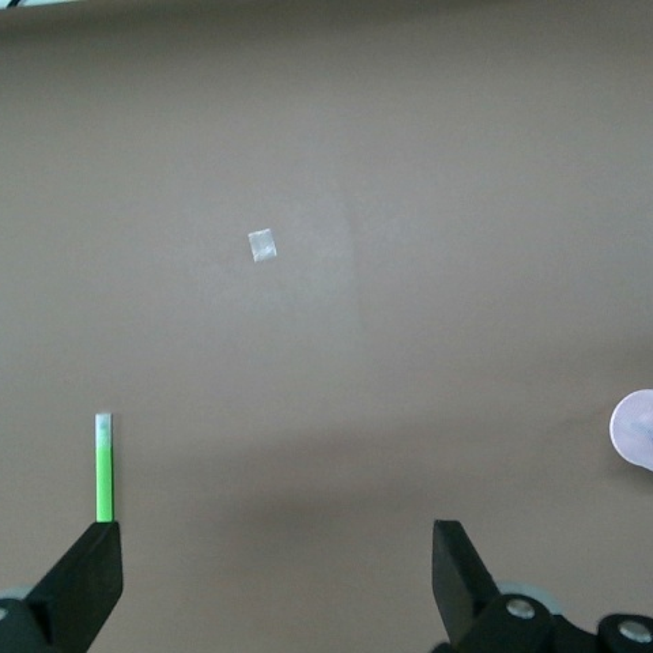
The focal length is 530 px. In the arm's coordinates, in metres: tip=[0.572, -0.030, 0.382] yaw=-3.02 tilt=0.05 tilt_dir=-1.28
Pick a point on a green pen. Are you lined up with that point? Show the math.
Green pen: at (104, 421)
Where the gripper would land: (306, 378)
Gap right in the image ≈ -0.215 m
Gap up in the image ≈ -0.040 m
Image right, in the arm's axes = (cos(yaw), sin(yaw)) = (cos(-3.02), sin(-3.02)) = (-0.993, -0.121)
Image up, in the arm's axes = (-sin(yaw), cos(yaw)) = (0.121, -0.993)
Move = gap right × image right + gap up × image up = -0.215 × (-0.993, -0.121) + (-0.040) × (0.121, -0.993) = (0.209, 0.066) m
Goal = tip + move = (0.572, -0.030) + (0.209, 0.066) = (0.781, 0.036) m
Length of the move = √(0.209² + 0.066²) = 0.219 m
Lined up (within 0.02 m)? 0.219 ≥ 0.02, so no
